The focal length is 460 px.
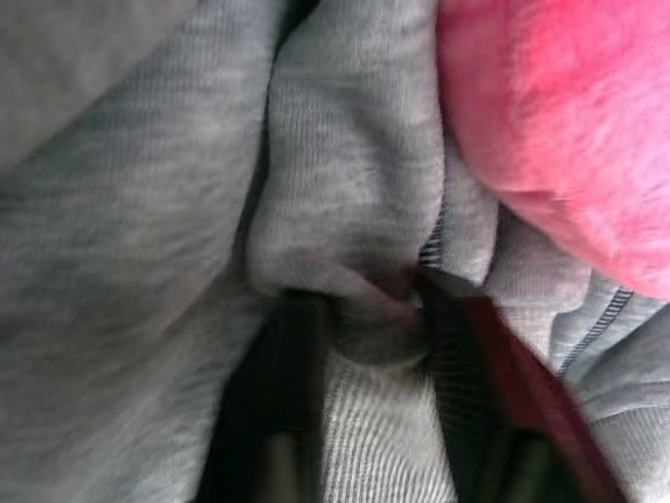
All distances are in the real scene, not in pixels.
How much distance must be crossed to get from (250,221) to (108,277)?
0.027 m

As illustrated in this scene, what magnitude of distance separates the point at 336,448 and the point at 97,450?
46 millimetres

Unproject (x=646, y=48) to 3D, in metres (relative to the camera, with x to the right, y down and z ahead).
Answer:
(0.040, -0.026, 0.060)

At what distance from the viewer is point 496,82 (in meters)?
0.070

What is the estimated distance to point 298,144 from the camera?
0.247 feet

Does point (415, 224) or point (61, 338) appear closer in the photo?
point (61, 338)

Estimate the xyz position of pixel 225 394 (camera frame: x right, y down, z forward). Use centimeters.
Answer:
(-1.5, 2.0, 6.3)

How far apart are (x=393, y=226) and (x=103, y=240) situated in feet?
0.158

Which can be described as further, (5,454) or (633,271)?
(633,271)

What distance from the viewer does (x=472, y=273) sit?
0.101m

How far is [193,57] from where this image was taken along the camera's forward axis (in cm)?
6.5

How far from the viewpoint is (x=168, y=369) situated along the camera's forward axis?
77 mm

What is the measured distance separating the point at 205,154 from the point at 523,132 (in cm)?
4.8

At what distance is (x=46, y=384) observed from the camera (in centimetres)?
6.0

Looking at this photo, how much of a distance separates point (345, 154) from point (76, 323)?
47mm

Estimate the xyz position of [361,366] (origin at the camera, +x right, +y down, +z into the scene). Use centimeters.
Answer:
(0.5, 2.3, 9.2)

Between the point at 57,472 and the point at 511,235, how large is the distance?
0.306 ft

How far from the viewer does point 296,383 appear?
6.6cm

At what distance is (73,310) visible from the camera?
6.0 centimetres

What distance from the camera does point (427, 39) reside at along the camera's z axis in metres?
0.069
